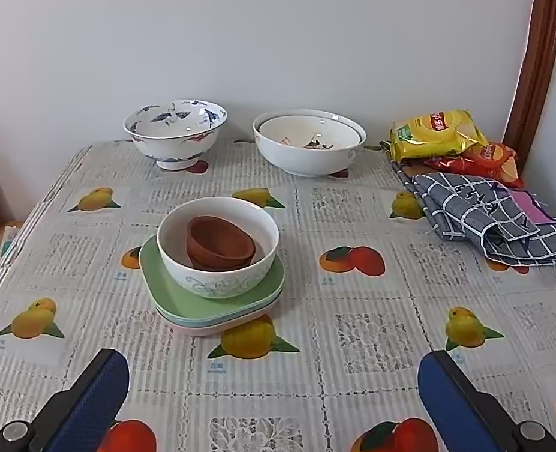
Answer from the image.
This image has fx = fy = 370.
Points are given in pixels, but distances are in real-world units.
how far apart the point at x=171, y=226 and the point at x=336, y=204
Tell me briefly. Approximately 27.0 cm.
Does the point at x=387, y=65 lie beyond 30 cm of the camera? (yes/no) Yes.
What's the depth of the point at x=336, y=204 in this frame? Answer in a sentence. It's roughly 55.4 cm from the lens.
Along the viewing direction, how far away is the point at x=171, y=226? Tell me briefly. Maybe 37.5 cm.
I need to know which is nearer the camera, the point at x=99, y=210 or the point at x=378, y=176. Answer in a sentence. The nearer one is the point at x=99, y=210.
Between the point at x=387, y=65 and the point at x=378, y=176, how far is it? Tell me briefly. Best guess: 24.4 cm.
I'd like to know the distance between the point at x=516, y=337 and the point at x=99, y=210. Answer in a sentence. My estimate is 59.4 cm.
